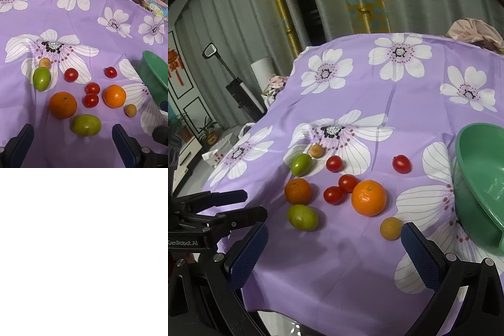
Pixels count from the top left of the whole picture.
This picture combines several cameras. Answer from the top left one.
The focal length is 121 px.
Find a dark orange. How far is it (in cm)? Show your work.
Position in the image: (62, 105)
Opposite edges: (49, 105), (77, 105)
Span in pixels = 77 - 49 = 28 px
True span ≈ 4.2 cm
Depth = focal length * true span / span in pixels = 121 * 4.2 / 28 = 18.2 cm
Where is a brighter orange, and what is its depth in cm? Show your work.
Position in the image: (114, 96)
Opposite edges: (106, 105), (122, 88)
Span in pixels = sqrt((122 - 106)^2 + (105 - 88)^2) = 23 px
True span ≈ 4.5 cm
Depth = focal length * true span / span in pixels = 121 * 4.5 / 23 = 23.7 cm
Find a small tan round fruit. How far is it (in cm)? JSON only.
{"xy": [45, 63], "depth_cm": 23.1}
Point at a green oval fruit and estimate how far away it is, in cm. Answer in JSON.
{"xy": [85, 125], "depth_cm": 16.7}
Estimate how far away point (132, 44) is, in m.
0.51
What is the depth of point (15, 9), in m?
0.38
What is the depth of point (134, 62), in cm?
39.6
